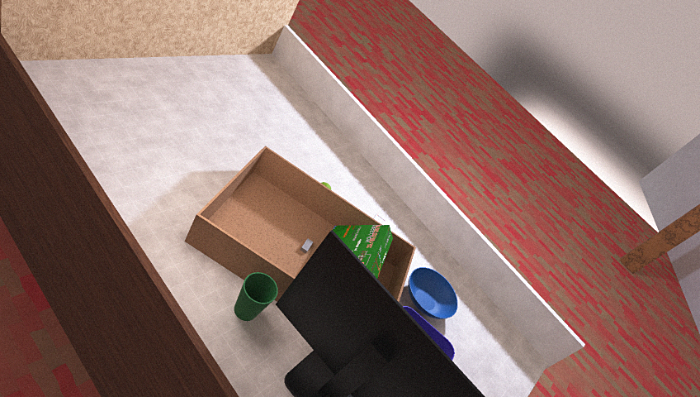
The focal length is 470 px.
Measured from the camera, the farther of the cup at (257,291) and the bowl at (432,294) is the bowl.
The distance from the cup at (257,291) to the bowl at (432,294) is 0.7 meters.
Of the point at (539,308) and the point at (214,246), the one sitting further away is the point at (539,308).
